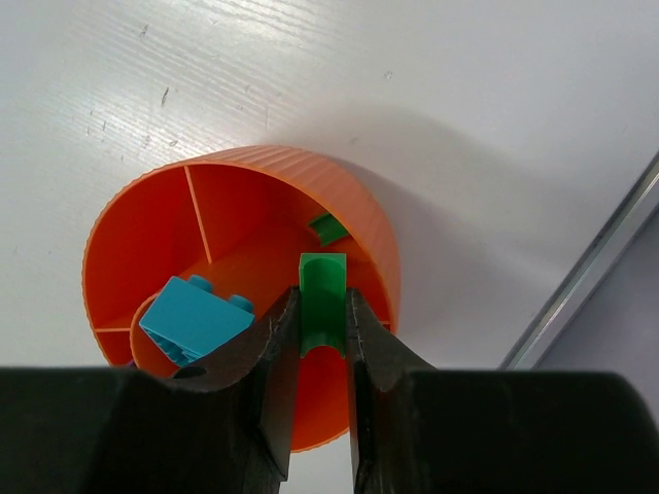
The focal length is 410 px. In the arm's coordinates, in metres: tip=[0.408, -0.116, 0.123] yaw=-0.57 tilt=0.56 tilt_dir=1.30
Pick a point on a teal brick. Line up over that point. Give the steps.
Teal brick: at (196, 318)
Where the gripper would land: (323, 295)
Gap right in the image ≈ -0.036 m
Gap up in the image ≈ 0.002 m
Image right, in the arm's axes = (cos(yaw), sin(yaw)) = (cos(-0.57), sin(-0.57)) = (0.842, -0.540)
Image up, in the arm's axes = (-sin(yaw), cos(yaw)) = (0.540, 0.842)
Move = gap right × image right + gap up × image up = -0.036 × (0.842, -0.540) + 0.002 × (0.540, 0.842) = (-0.029, 0.021) m
Goal = tip + move = (0.408, -0.116) + (-0.029, 0.021) = (0.379, -0.095) m
Distance to move = √((-0.029)² + 0.021²) = 0.036 m
Already lined up (within 0.02 m)? 0.036 ≥ 0.02, so no
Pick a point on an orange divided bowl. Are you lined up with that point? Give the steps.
Orange divided bowl: at (366, 221)
Where the gripper would land: (323, 295)
Gap right in the image ≈ 0.011 m
Gap up in the image ≈ 0.019 m
Image right, in the arm's axes = (cos(yaw), sin(yaw)) = (cos(-0.57), sin(-0.57)) = (0.842, -0.540)
Image up, in the arm's axes = (-sin(yaw), cos(yaw)) = (0.540, 0.842)
Move = gap right × image right + gap up × image up = 0.011 × (0.842, -0.540) + 0.019 × (0.540, 0.842) = (0.020, 0.010) m
Goal = tip + move = (0.408, -0.116) + (0.020, 0.010) = (0.428, -0.106) m
Distance to move = √(0.020² + 0.010²) = 0.022 m
Lined up (within 0.02 m)? 0.022 ≥ 0.02, so no
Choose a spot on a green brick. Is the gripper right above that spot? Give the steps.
Green brick: at (322, 288)
Where the gripper would land: (323, 295)
Gap right in the image ≈ 0.002 m
Gap up in the image ≈ 0.007 m
Image right, in the arm's axes = (cos(yaw), sin(yaw)) = (cos(-0.57), sin(-0.57)) = (0.842, -0.540)
Image up, in the arm's axes = (-sin(yaw), cos(yaw)) = (0.540, 0.842)
Move = gap right × image right + gap up × image up = 0.002 × (0.842, -0.540) + 0.007 × (0.540, 0.842) = (0.005, 0.005) m
Goal = tip + move = (0.408, -0.116) + (0.005, 0.005) = (0.413, -0.111) m
Distance to move = √(0.005² + 0.005²) = 0.007 m
Lined up (within 0.02 m)? 0.007 < 0.02, so yes
